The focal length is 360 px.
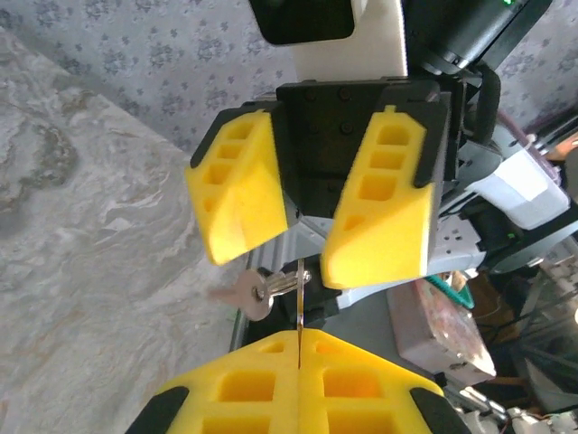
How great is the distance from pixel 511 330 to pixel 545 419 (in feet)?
8.269

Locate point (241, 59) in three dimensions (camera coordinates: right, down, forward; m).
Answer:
(-0.077, -0.266, 0.595)

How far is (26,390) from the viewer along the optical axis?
0.309 meters

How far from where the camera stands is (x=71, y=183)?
45.2 centimetres

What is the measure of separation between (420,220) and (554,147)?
745 millimetres

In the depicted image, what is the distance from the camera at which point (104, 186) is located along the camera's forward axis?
48.3cm

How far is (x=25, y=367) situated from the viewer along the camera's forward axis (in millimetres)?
317

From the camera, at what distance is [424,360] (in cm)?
76.7

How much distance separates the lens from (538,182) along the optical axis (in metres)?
0.322

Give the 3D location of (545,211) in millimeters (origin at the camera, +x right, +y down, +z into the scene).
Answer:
(256, -6, 347)

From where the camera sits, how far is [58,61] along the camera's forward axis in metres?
0.618

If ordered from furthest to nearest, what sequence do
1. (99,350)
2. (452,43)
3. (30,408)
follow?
(99,350) → (30,408) → (452,43)

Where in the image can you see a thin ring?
(300, 303)

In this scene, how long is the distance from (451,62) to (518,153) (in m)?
0.165

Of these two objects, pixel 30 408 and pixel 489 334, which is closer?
pixel 30 408

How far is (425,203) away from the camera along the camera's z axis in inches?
3.42

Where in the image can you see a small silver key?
(246, 293)

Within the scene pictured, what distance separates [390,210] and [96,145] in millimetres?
536

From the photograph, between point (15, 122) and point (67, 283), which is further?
point (15, 122)
